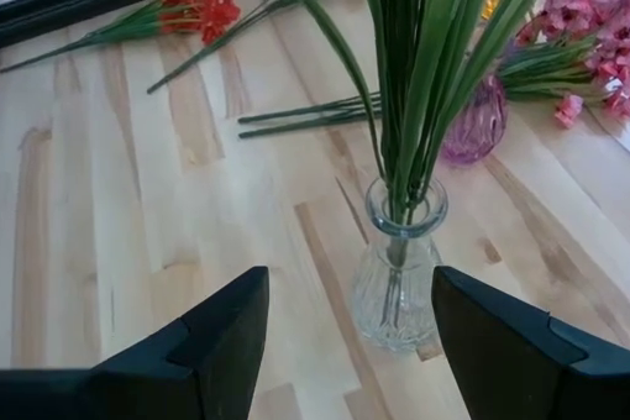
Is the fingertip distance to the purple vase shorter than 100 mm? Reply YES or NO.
NO
